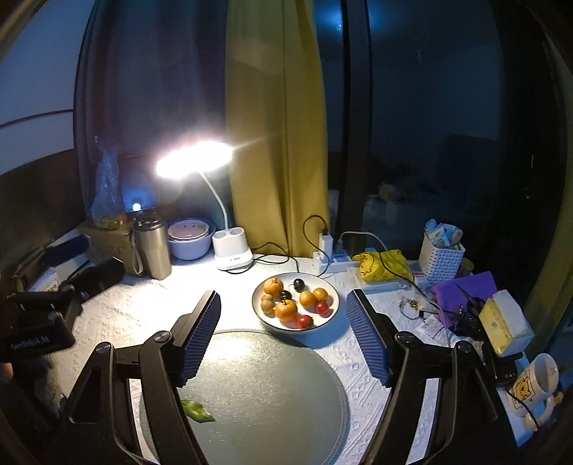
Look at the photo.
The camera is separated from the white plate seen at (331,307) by 42.8 cm.
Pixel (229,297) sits 47.2 cm from the camera.
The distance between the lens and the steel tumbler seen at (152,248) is 45.4 cm.
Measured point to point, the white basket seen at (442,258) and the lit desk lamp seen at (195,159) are 59.1 cm apart.
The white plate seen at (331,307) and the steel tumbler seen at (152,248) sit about 42.2 cm from each other.
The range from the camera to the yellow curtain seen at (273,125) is 44.8 cm.
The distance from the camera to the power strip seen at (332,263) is 55.8 cm.
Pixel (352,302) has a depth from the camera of 10.7 cm.
